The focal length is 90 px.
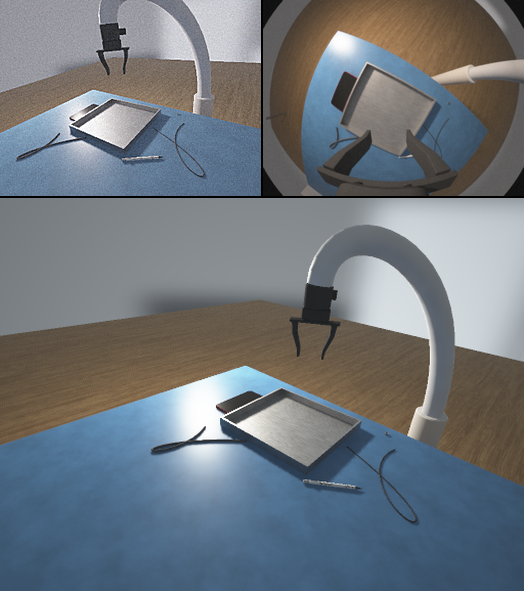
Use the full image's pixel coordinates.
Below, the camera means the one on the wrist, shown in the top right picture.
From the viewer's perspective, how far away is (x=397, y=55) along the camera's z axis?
1.105m

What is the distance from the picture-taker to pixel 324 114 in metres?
0.346

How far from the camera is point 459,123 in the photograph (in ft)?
1.132

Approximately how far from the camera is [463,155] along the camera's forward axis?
0.364m

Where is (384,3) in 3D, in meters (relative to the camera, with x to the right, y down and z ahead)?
(-0.164, -1.677, 1.011)

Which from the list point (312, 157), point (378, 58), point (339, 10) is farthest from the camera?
point (339, 10)

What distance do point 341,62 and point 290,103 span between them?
244.6cm

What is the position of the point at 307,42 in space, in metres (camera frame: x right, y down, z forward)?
(-1.820, -1.172, 1.064)

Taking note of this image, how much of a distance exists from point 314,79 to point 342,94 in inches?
8.14

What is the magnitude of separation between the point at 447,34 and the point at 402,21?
29.35 inches

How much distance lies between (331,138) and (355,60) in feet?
1.287

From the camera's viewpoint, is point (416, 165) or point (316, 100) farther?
point (416, 165)

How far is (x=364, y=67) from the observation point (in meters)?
0.304

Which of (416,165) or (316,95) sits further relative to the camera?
(416,165)

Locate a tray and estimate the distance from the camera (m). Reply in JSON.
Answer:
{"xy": [385, 108], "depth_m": 0.337}

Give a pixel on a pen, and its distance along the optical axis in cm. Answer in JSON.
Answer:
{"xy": [405, 156], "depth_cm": 35.3}

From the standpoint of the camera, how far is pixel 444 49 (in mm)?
1087

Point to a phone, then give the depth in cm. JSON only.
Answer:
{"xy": [343, 91], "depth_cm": 32.7}

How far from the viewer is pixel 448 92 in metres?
0.334

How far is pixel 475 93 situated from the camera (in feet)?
3.732
